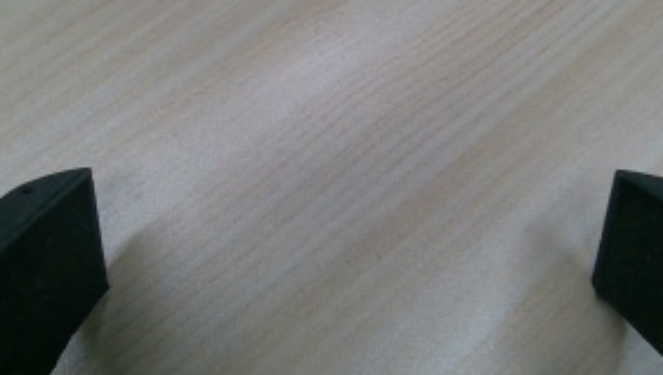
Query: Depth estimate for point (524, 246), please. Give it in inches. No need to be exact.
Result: 6 inches
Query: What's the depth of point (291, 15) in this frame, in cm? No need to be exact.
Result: 17 centimetres
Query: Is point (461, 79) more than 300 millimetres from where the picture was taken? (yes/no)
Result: no
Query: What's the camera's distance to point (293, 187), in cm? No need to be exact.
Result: 14 centimetres
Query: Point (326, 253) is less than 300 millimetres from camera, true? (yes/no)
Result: yes
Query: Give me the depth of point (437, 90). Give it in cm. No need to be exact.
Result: 16 centimetres
